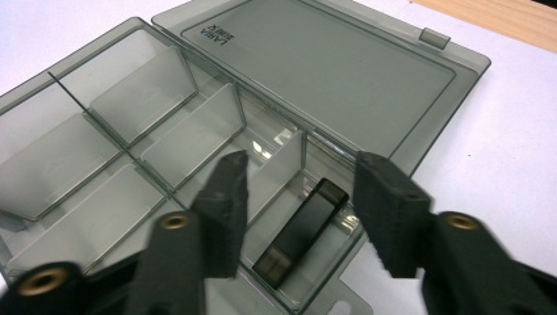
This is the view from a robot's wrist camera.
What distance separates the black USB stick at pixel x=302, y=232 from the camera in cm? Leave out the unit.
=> 14.4
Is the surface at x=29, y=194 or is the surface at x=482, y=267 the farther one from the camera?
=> surface at x=29, y=194
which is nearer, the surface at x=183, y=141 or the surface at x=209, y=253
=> surface at x=209, y=253
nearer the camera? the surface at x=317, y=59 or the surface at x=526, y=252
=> surface at x=526, y=252
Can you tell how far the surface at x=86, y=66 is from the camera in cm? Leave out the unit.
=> 17.3
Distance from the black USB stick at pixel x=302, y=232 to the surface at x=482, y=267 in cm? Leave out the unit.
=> 9.7
